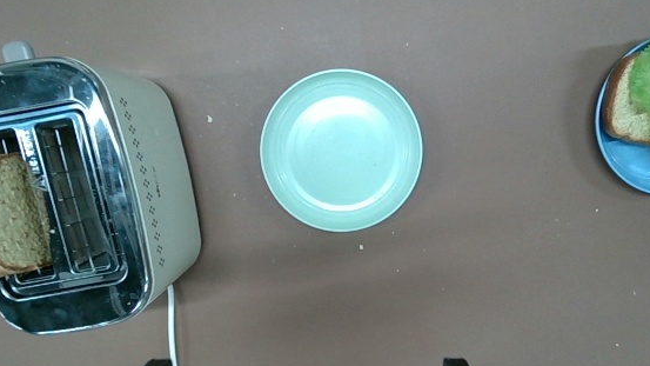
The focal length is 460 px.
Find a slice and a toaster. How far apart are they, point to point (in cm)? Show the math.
Slice: pixel (4, 225), depth ≈ 38.8 cm
Toaster: pixel (95, 134), depth ≈ 39.9 cm
Gap across the image ≈ 10.8 cm
Depth gap = 39.9 - 38.8 = 1.1 cm
Distance = sqrt(gap across the image^2 + depth gap^2) = sqrt(10.8^2 + 1.1^2) = 10.9 cm
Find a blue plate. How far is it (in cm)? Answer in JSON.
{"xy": [649, 170], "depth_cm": 57.6}
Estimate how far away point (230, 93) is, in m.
0.573
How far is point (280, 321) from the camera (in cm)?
61.6
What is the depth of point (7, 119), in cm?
39.4
